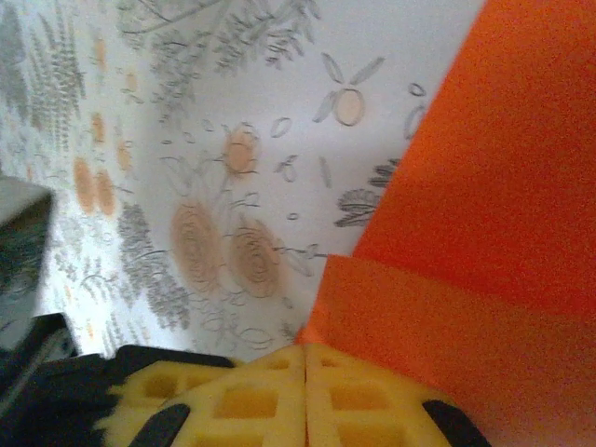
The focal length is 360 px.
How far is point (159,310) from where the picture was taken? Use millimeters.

198 mm

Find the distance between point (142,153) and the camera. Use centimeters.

18.1 cm

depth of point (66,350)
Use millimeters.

136 mm

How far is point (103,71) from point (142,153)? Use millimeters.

59 mm

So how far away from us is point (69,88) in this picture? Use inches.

9.5 in

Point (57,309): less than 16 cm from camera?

no

